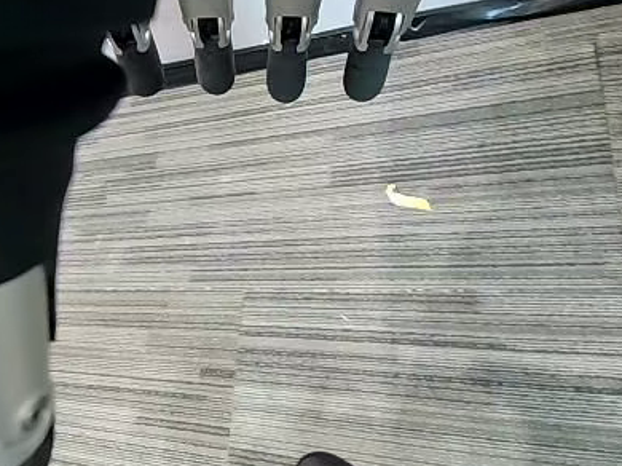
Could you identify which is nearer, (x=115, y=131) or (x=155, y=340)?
(x=155, y=340)

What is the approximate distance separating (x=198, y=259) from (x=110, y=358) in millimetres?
199

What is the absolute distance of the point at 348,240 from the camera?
68.2cm

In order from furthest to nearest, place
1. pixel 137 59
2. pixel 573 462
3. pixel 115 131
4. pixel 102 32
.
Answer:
pixel 115 131
pixel 573 462
pixel 137 59
pixel 102 32

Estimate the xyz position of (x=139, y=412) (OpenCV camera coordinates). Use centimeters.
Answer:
(-24.1, 25.1, 69.9)

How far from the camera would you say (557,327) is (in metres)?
0.580

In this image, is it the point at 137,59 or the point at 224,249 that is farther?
the point at 224,249

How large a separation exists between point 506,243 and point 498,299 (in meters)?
0.066

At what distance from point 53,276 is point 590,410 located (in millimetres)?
597

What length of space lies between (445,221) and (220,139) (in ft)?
1.202

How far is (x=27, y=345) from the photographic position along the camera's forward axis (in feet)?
0.207

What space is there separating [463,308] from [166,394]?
0.404 meters

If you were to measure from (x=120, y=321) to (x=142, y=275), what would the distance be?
77 mm

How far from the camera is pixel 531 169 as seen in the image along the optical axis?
0.638 meters

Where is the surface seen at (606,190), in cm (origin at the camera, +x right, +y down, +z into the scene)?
(32.0, -4.8, 60.6)

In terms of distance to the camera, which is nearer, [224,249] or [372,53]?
[372,53]

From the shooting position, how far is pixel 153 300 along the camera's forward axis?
747mm

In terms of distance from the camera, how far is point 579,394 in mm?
557

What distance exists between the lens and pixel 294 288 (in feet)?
2.245

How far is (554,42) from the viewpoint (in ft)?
2.225

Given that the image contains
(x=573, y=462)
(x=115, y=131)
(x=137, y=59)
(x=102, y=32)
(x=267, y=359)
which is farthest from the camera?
(x=115, y=131)

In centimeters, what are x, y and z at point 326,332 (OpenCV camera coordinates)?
(1.6, 12.5, 65.4)

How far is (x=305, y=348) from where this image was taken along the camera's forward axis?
65.5 cm
